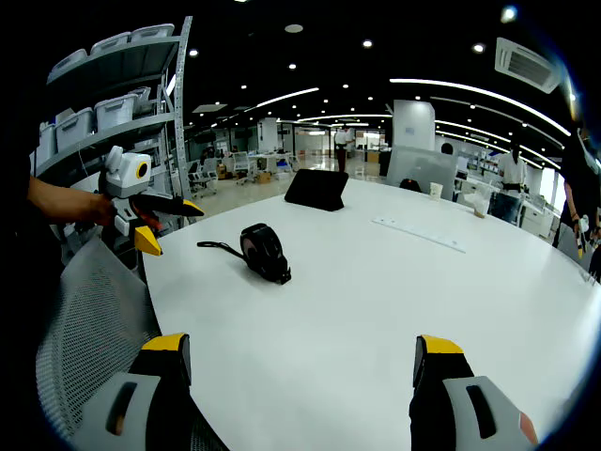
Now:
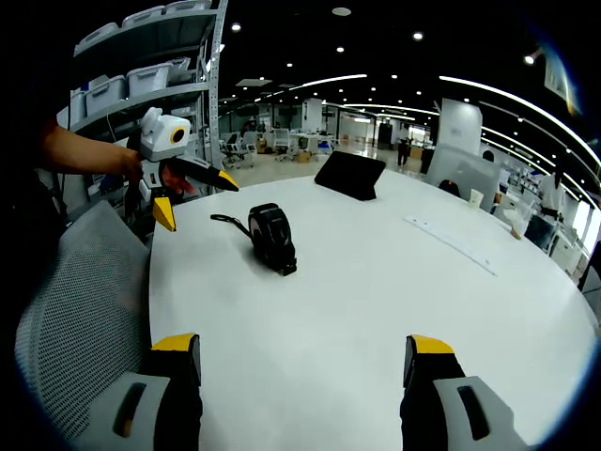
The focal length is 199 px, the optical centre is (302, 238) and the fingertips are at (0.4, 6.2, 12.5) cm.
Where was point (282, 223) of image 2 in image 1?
[274, 238]
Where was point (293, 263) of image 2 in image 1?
[288, 272]
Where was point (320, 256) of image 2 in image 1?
[308, 263]
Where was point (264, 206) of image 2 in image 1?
[254, 226]
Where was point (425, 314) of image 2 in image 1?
[412, 304]
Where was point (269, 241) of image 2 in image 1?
[264, 256]
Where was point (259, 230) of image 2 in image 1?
[254, 248]
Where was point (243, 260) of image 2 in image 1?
[240, 277]
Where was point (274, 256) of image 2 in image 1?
[270, 270]
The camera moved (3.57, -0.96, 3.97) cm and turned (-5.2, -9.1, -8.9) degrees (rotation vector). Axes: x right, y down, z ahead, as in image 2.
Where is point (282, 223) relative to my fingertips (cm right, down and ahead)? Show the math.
Match in image 1: (274, 238)
Lens distortion: small
Without the rotation = (274, 238) rotated by (5.2, 9.1, 8.9) degrees = (307, 218)
Shift in x = 307 - 282 = 25 px
Pixels from centre = 307 - 302 = 5 px
Depth = (focal length × move right - pixels from centre × move ahead) / shift = (199 × 3.57 - 5 × 3.97) / 25 = (710.43 - 19.85) / 25 = 690.58 / 25 = 27.6 cm
Right of the camera = (x - centre x) × depth / focal length = (282 - 302) × 27.6 / 199 = -2.8 cm
Down from the camera = (y - centre y) × depth / focal length = (223 - 238) × 27.6 / 199 = -2.1 cm
From the fingertips = (right, down, depth) - fingertips = (-2.8, -2.1, 27.6) - (0.4, 6.2, 12.5) = (-3.2, -8.3, 15.1) cm
Between the fingers? no
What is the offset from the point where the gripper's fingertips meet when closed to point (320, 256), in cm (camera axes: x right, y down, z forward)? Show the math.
Match in image 1: (308, 263)
Lens distortion: small
Without the rotation = (308, 263) rotated by (5.2, 9.1, 8.9) degrees = (337, 248)
Shift in x = 337 - 320 = 17 px
Pixels from centre = 337 - 302 = 35 px
Depth = (focal length × move right - pixels from centre × move ahead) / shift = (199 × 3.57 - 35 × 3.97) / 17 = (710.43 - 138.95) / 17 = 571.48 / 17 = 33.6 cm
Right of the camera ≈ 3.1 cm
Down from the camera ≈ 2.9 cm
From the fingertips = (right, down, depth) - fingertips = (3.1, 2.9, 33.6) - (0.4, 6.2, 12.5) = (2.7, -3.3, 21.1) cm
Between the fingers? no
